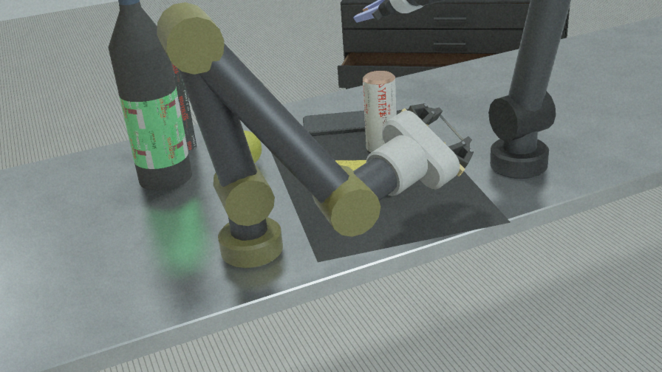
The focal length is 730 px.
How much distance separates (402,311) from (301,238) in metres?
1.067

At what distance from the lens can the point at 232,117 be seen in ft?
2.919

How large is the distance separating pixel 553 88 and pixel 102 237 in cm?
89.3

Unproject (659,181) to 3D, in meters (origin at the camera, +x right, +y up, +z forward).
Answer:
(0.509, 0.006, 1.133)

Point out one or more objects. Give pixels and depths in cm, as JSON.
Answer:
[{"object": "phone", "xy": [335, 123], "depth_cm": 134.1}, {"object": "can", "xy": [377, 105], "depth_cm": 118.7}, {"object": "bottle", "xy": [148, 100], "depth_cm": 110.8}]

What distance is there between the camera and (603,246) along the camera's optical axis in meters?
2.230

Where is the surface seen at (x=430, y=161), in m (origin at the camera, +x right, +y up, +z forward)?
(0.131, 0.033, 0.964)

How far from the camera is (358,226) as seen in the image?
35.51 inches

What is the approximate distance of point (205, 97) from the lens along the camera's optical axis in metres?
0.862

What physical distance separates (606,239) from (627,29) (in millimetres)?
785

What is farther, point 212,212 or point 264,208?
point 212,212

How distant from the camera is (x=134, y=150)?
3.816 feet

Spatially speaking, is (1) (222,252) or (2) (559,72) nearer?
(1) (222,252)

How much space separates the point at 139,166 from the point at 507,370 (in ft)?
3.579

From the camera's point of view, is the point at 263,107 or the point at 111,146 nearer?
the point at 263,107

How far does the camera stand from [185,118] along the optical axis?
1277mm

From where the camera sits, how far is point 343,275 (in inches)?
37.56

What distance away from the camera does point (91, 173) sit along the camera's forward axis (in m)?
1.253
